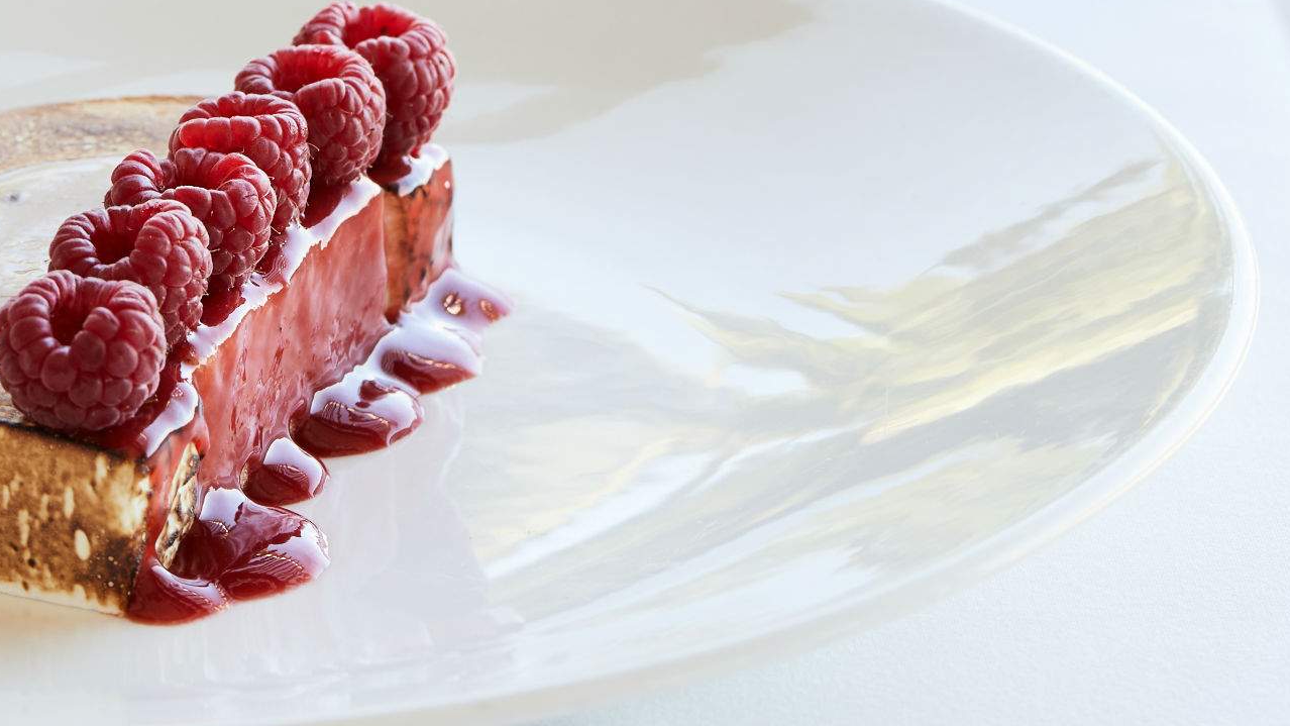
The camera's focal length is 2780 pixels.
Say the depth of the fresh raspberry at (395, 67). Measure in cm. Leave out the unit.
38.2
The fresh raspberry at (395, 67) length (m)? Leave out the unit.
0.022
